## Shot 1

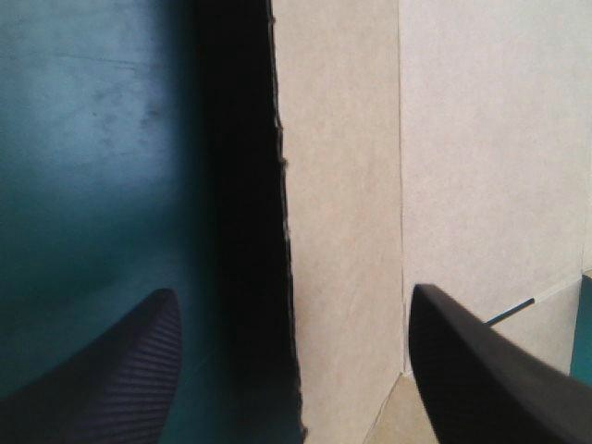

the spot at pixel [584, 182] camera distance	30.8 cm
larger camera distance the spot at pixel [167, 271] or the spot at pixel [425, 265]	the spot at pixel [425, 265]
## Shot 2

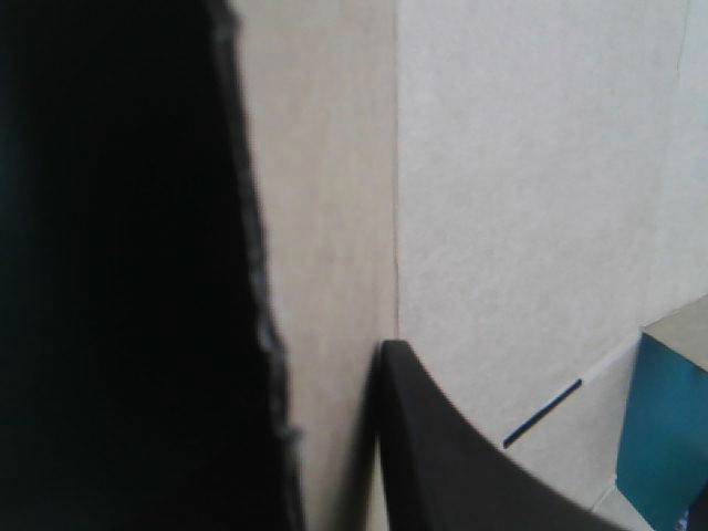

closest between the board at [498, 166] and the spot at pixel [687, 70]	the board at [498, 166]
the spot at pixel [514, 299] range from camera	19.8 cm
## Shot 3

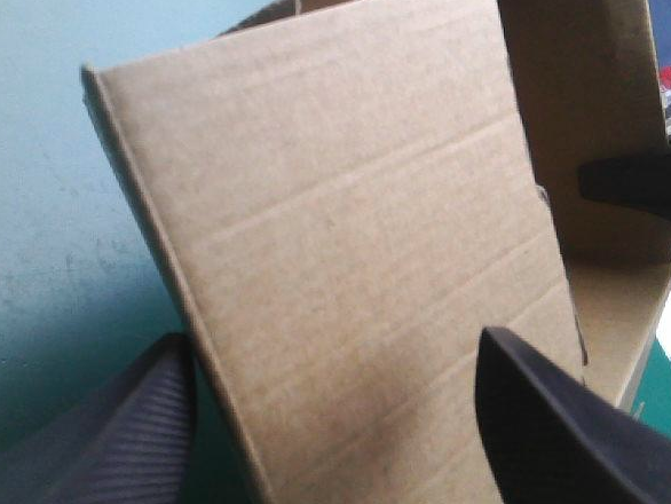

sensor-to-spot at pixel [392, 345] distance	13.6 cm
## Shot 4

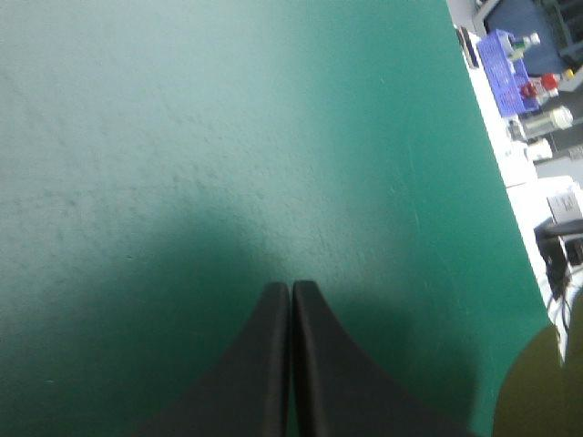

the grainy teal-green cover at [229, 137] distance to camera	37.3 cm
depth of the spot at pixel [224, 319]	32.0 cm
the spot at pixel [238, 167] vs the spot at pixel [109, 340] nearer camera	the spot at pixel [109, 340]
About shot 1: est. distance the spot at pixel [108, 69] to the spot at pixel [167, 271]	6.7 cm
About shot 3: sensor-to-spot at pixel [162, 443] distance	10.0 cm
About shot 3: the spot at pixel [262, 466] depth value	11.7 cm
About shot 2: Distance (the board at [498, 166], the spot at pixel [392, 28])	6.1 cm
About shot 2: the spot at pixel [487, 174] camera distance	17.0 cm
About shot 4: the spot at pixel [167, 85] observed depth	34.3 cm
